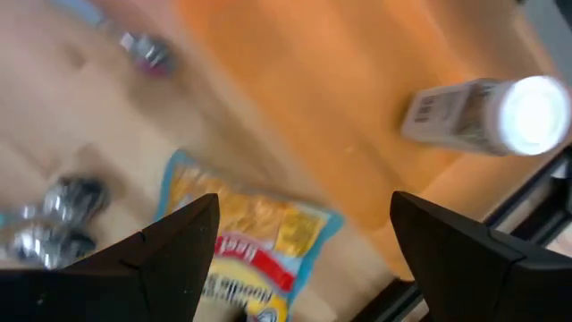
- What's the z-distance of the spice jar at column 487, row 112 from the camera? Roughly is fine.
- 18 centimeters
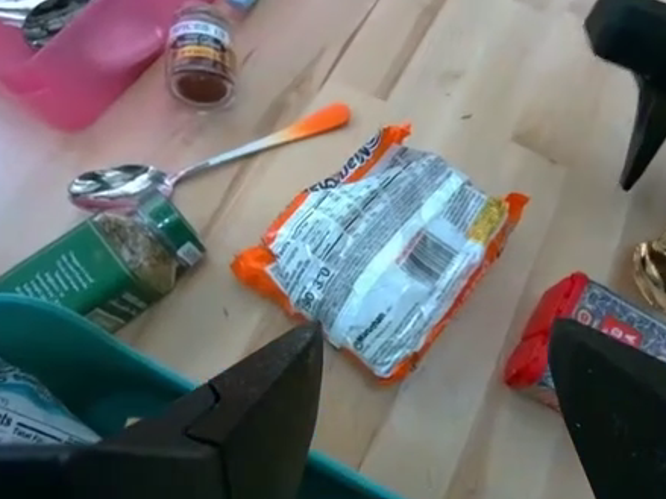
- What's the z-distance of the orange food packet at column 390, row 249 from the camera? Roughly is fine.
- 25 centimeters
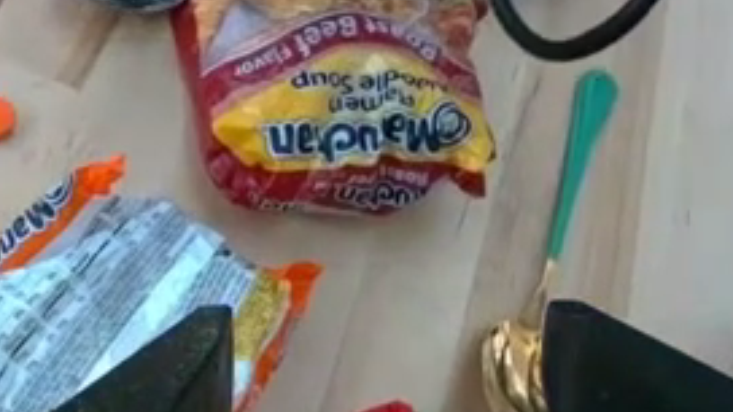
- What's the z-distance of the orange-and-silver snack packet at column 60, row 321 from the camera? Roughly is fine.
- 27 centimeters
